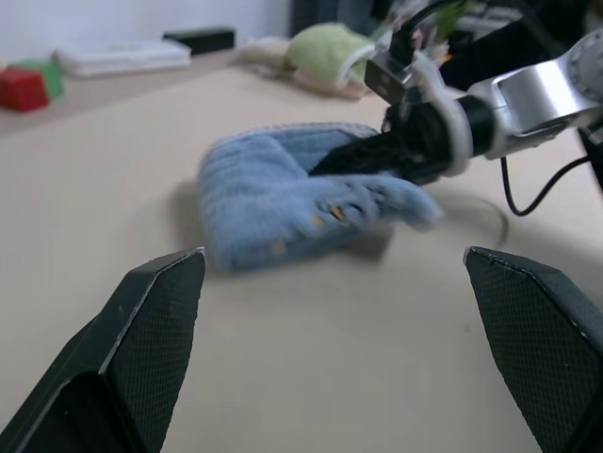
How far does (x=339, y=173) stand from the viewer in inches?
9.89

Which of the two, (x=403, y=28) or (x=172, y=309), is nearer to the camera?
(x=172, y=309)

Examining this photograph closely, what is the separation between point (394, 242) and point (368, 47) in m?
0.402

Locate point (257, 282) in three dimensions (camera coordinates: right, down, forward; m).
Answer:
(-0.027, 0.034, 0.229)

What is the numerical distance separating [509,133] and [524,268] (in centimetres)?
21.7

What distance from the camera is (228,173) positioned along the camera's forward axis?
234 millimetres

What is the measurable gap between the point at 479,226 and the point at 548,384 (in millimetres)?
272

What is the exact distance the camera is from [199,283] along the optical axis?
0.096 m

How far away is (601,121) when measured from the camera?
0.865 ft

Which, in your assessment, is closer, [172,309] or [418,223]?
[172,309]

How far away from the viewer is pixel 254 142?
0.247 metres

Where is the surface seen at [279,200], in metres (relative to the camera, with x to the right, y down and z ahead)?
(-0.013, -0.016, 0.219)

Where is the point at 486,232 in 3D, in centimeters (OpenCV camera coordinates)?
(15.5, 0.4, 30.8)

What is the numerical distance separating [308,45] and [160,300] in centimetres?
58.2

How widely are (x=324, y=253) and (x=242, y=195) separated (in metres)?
0.073

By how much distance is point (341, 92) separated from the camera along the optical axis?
22.92 inches

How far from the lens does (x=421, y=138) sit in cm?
25.1

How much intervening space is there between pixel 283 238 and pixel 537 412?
0.511 feet

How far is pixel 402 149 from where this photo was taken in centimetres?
25.2

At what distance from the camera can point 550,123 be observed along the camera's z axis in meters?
0.249
